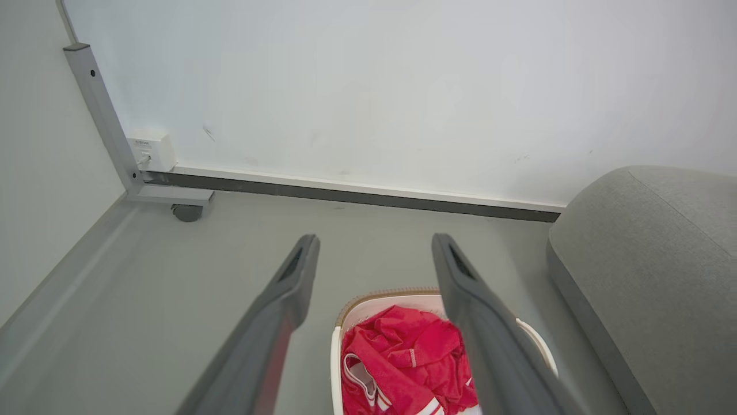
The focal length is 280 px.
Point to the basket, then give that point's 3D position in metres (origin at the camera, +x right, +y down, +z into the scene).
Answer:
[383,295], at (0.024, 0.120, 0.448)

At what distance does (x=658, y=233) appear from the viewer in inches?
17.51

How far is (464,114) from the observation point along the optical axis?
696mm

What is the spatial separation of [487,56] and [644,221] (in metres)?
0.449

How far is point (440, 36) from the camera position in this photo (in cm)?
58.6

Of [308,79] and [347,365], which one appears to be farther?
[308,79]

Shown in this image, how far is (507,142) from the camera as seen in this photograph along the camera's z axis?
74.7 centimetres

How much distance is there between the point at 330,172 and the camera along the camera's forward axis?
0.794 m

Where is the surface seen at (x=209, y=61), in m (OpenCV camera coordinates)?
(-0.351, -0.354, 0.606)

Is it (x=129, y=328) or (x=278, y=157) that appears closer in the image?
(x=129, y=328)

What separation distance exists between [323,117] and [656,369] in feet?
2.628

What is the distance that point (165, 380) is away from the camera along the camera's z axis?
0.443 m

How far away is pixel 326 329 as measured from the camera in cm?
54.8

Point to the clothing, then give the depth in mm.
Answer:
[403,357], 398 mm

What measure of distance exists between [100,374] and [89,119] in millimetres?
468

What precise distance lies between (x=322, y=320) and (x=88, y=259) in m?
0.517

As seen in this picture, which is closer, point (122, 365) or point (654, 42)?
point (122, 365)

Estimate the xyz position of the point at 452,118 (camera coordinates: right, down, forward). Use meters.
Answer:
(0.213, -0.259, 0.703)

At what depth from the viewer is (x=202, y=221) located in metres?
0.717
